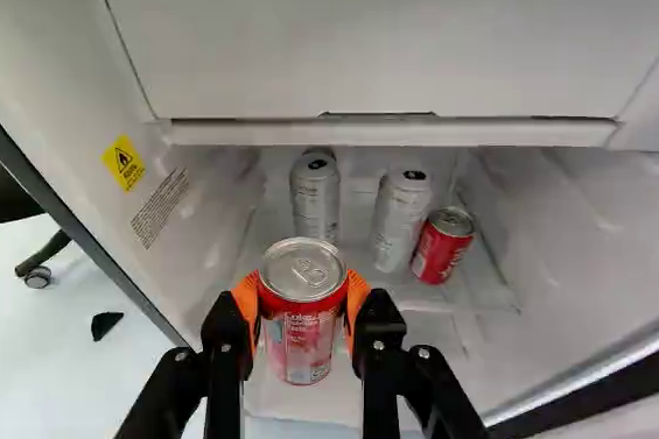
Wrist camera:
**Question:** what's the real distance the silver-white can seen at x=404, y=196 to the small red can seen at x=448, y=231
**Answer:** Approximately 8 centimeters.

**Question:** Let me know the depth of the silver-white can seen at x=404, y=196.
**Answer:** Approximately 32 centimeters.

**Question:** Is the silver-white can seen at x=404, y=196 more than 8 centimeters wide, edge to edge? (yes/no)
**Answer:** No.

**Question:** Determine the physical width of the small red can seen at x=448, y=231.
**Answer:** Approximately 6 centimeters.

**Question:** What does the small red can seen at x=448, y=231 measure lengthwise?
**Answer:** Approximately 11 centimeters.

